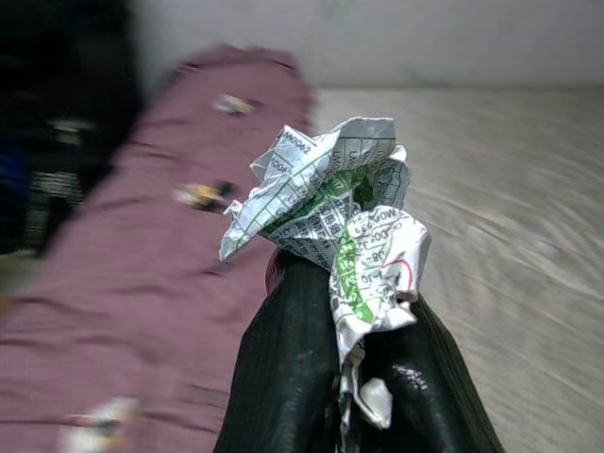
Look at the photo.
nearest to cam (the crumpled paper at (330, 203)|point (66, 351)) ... crumpled paper at (330, 203)
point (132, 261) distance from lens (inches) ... 23.8
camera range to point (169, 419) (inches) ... 15.0
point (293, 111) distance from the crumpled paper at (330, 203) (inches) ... 41.7
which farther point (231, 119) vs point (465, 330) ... point (231, 119)
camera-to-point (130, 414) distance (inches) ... 15.6
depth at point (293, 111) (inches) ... 43.1
